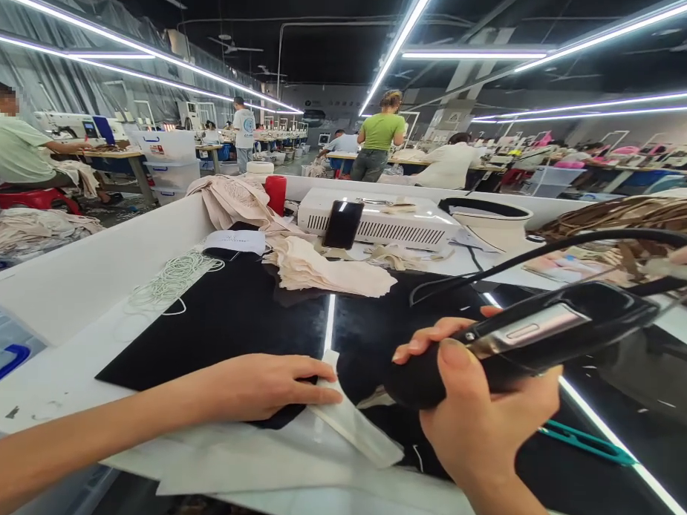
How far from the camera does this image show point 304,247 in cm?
44.7

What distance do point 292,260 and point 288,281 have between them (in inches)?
2.11

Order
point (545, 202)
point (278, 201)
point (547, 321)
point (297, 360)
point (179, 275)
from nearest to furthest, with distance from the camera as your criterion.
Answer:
point (547, 321), point (297, 360), point (179, 275), point (278, 201), point (545, 202)

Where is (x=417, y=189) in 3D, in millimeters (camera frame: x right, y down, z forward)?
(237, -307, 879)

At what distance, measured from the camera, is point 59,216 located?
2.990 ft

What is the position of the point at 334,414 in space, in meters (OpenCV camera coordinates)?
(-0.011, 0.220, 0.252)

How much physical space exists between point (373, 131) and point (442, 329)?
269.1 centimetres

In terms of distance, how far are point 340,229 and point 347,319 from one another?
2.263 feet

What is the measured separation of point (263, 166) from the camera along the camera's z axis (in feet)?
2.272

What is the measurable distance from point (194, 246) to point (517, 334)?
558mm

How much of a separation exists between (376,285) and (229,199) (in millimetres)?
419

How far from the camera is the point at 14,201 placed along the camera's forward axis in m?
1.113

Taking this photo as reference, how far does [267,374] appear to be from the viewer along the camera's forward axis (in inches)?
8.68

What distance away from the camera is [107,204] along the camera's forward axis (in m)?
1.829

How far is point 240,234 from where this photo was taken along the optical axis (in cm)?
48.9

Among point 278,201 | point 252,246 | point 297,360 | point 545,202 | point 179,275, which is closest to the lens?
point 297,360

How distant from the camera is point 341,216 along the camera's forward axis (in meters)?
0.590

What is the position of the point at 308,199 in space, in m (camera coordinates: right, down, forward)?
(-0.100, -0.216, 0.642)

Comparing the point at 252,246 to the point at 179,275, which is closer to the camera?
the point at 179,275

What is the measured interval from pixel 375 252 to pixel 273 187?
0.384 metres

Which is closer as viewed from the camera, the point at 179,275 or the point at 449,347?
the point at 449,347

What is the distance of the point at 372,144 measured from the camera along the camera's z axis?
93.44 inches
